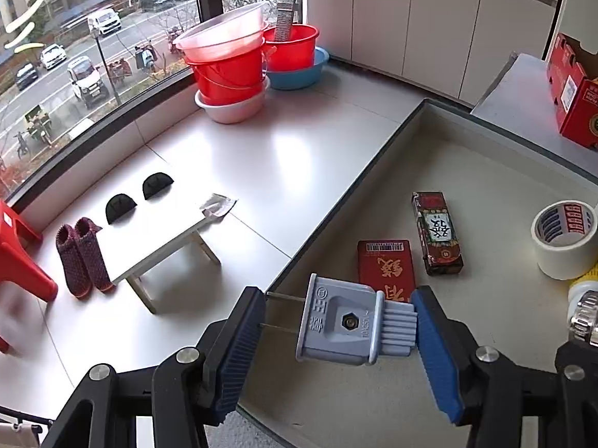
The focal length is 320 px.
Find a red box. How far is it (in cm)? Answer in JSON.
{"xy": [385, 263], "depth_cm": 19.1}
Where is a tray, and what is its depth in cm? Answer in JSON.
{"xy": [371, 425], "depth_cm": 14.0}
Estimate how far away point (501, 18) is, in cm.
88.4
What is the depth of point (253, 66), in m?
1.122
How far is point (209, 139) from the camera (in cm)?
118.1
